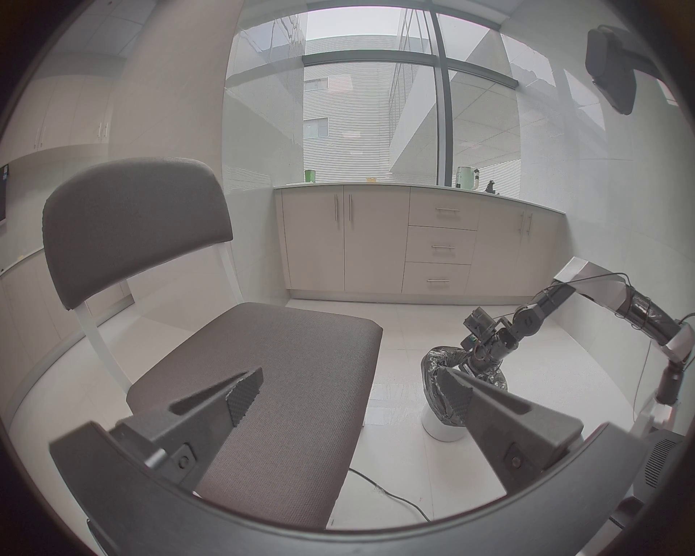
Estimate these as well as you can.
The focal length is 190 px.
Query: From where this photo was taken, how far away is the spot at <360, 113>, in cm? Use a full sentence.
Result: In this image, the depth of the spot at <360, 113> is roughly 125.2 cm.
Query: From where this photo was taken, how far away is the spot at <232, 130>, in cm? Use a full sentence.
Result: In this image, the depth of the spot at <232, 130> is roughly 56.4 cm.
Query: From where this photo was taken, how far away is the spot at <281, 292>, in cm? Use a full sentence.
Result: In this image, the depth of the spot at <281, 292> is roughly 120.8 cm.
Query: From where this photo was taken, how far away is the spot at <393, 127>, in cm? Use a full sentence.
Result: In this image, the depth of the spot at <393, 127> is roughly 127.0 cm.
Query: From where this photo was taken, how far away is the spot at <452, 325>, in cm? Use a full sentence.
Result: In this image, the depth of the spot at <452, 325> is roughly 104.6 cm.
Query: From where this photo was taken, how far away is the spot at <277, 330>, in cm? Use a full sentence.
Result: In this image, the depth of the spot at <277, 330> is roughly 34.1 cm.
